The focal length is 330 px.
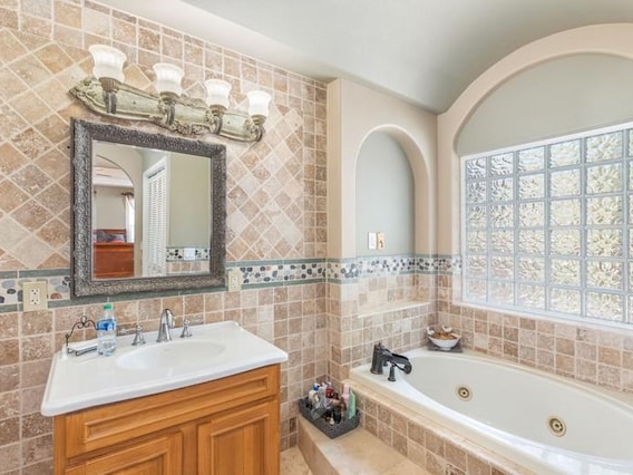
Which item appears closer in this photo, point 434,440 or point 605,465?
point 605,465

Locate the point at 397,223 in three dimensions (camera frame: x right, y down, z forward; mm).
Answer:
(675, -116, 2775)

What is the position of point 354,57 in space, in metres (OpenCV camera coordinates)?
(0.24, -1.10, 2.04)

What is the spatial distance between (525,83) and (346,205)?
1.53m

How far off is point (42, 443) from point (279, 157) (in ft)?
5.82

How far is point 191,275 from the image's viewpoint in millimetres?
1764

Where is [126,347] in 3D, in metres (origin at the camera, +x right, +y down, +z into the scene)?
(-0.86, 0.50, 1.51)

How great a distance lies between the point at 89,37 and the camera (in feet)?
4.91

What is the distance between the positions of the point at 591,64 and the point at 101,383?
118 inches

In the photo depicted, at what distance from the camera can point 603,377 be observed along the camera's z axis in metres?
1.93

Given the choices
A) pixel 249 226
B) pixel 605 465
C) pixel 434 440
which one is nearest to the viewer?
pixel 605 465

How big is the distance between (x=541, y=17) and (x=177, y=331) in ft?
8.92

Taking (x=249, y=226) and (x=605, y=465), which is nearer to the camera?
(x=605, y=465)

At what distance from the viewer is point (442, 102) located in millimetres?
2655

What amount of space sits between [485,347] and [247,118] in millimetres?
2318

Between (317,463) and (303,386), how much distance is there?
0.44 m

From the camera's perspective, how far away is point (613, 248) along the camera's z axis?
2.00 metres

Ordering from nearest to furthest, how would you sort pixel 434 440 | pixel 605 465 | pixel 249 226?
1. pixel 605 465
2. pixel 434 440
3. pixel 249 226

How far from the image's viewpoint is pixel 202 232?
5.97ft

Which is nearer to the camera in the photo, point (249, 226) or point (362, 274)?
point (249, 226)

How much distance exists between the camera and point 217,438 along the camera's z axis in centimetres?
127

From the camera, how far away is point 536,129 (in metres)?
2.25

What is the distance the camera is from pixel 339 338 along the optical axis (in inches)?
86.6
